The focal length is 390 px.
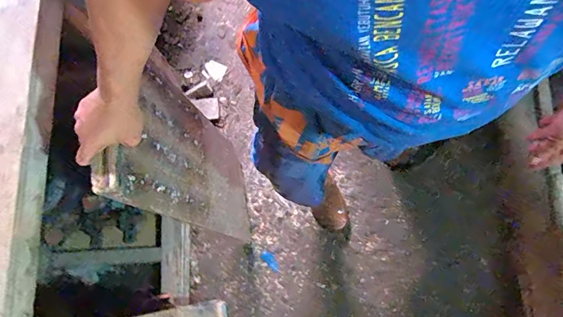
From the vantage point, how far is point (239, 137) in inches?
55.52

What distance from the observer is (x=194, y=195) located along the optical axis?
87.6 centimetres

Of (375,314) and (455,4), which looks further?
(375,314)

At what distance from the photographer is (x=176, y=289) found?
1.217 metres

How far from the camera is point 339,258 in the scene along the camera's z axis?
4.283ft

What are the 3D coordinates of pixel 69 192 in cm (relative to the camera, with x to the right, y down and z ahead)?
(-73.4, 11.7, 133.8)

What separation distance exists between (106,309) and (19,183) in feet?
2.773

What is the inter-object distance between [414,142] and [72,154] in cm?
127.0

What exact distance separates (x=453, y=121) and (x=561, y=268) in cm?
118.2

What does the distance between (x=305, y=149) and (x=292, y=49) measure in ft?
0.663

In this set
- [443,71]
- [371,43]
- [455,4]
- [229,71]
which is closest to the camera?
[455,4]

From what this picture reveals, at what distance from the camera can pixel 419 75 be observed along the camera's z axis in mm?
319

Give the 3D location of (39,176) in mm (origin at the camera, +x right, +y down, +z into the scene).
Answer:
(-413, 31, 657)

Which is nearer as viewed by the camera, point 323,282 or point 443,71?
point 443,71

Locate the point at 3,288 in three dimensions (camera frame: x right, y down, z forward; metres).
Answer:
(-0.418, 0.195, 0.579)

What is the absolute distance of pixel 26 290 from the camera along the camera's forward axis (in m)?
0.615

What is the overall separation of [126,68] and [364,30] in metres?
0.339

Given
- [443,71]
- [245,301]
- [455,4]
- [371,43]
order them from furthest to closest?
[245,301]
[443,71]
[371,43]
[455,4]

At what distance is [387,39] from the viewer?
0.923 ft

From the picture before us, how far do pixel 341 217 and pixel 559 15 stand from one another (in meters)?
1.102

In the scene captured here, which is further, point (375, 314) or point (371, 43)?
point (375, 314)

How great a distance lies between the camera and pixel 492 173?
1351 millimetres

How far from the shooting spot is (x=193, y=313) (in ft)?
3.513
